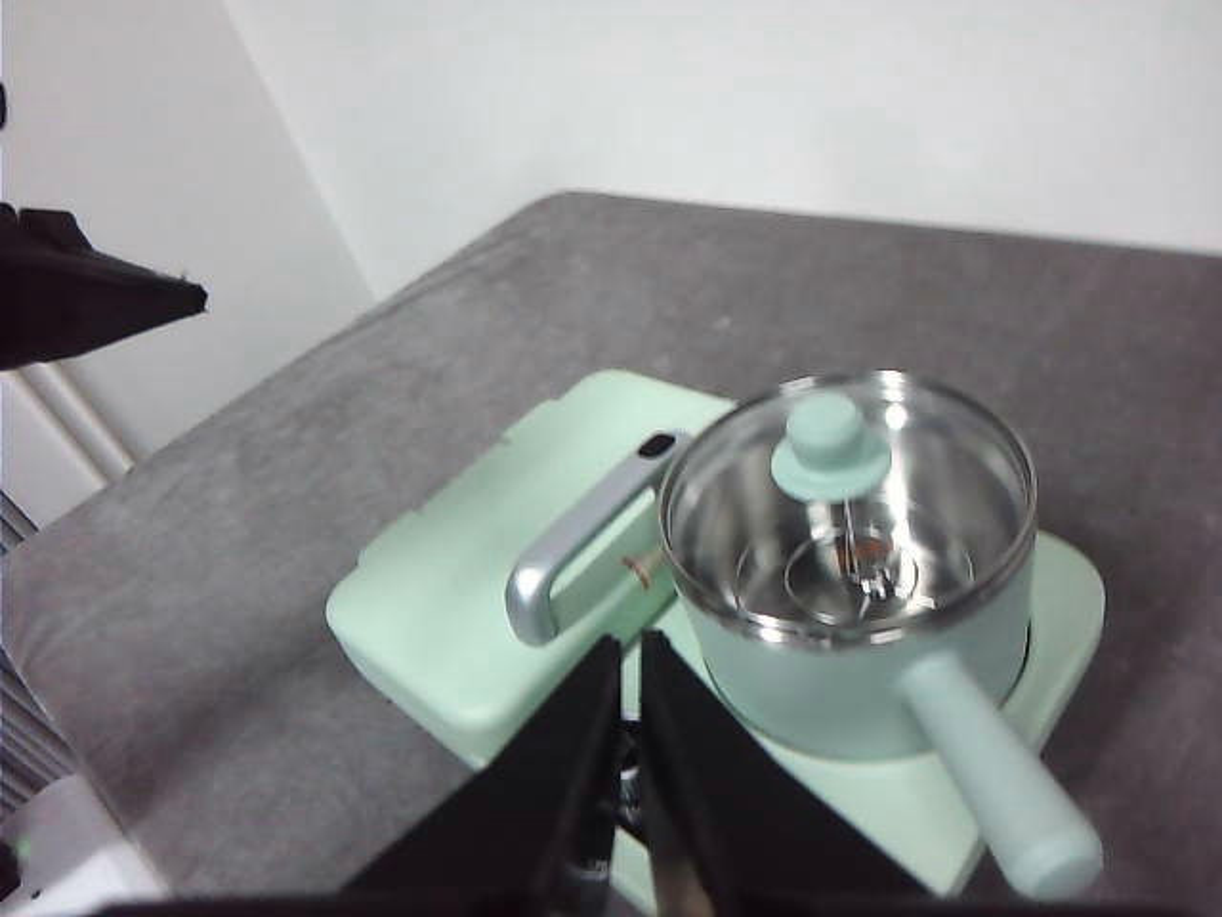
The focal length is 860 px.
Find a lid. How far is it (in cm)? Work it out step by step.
Position in the image: (850, 507)
Edges: (663, 525), (1034, 494)
Size in the image = √((1034 − 663)² + (525 − 494)²) = 372 px
Real size ≈ 15.3 cm
Distance from the camera = focal length × real size / size in the image = 860 × 15.3 / 372 = 35.4 cm
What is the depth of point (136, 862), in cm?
49.3
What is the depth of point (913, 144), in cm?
76.0
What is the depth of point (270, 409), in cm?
85.7
